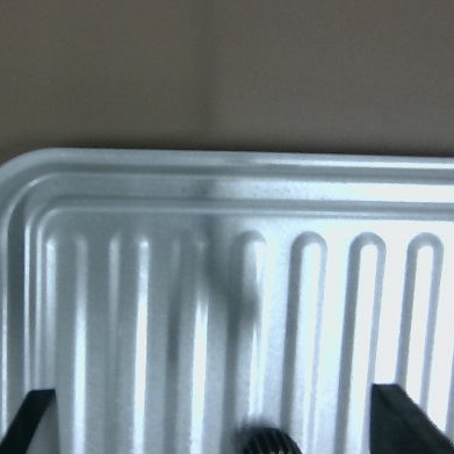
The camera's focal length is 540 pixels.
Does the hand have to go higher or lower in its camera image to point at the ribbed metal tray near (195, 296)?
Up

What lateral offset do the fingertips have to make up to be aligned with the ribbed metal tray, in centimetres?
0.3 cm left

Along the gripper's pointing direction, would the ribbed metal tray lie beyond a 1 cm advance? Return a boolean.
True

